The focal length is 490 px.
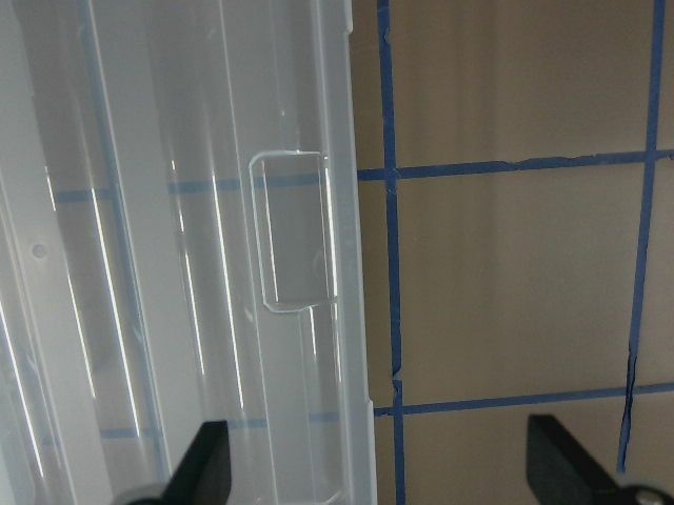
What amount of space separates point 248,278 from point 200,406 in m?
0.14

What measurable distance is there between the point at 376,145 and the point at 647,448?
436 mm

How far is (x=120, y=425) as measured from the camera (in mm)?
482

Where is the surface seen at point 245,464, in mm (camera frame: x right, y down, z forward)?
(-96, 218, 502)

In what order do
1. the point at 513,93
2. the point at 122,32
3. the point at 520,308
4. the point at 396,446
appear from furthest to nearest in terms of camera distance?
the point at 396,446 → the point at 520,308 → the point at 513,93 → the point at 122,32

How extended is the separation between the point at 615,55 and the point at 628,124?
0.06m

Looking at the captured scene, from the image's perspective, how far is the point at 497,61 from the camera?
41.7 centimetres

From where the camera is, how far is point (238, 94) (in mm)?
414

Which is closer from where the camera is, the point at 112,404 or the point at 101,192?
the point at 101,192

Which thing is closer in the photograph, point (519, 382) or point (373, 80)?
point (373, 80)

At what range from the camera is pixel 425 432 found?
1.652 feet

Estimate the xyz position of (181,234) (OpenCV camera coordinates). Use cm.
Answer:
(-14.1, -1.7, 44.0)

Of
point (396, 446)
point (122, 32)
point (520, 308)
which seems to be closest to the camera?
point (122, 32)

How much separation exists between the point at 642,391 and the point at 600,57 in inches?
13.23

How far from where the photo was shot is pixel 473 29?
0.41m

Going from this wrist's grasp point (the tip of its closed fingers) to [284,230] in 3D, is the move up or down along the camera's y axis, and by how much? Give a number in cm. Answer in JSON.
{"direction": "up", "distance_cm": 7.7}

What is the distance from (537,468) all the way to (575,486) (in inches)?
0.93

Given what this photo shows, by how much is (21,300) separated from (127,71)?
228mm

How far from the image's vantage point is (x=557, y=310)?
1.564 ft

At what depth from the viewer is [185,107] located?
414 mm

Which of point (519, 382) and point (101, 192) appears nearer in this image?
point (101, 192)

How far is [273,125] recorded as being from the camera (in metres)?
0.42

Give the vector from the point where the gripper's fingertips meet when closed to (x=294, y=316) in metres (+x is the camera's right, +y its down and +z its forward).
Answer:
(-0.054, 0.003, 0.305)

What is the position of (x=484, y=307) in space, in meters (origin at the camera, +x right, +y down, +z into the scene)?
(0.140, 0.053, 0.472)

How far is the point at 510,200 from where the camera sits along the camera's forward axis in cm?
44.7

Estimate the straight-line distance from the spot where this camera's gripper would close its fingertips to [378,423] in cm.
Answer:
35.9

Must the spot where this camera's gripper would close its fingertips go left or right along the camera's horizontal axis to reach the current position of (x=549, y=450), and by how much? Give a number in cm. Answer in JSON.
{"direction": "right", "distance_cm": 4.4}
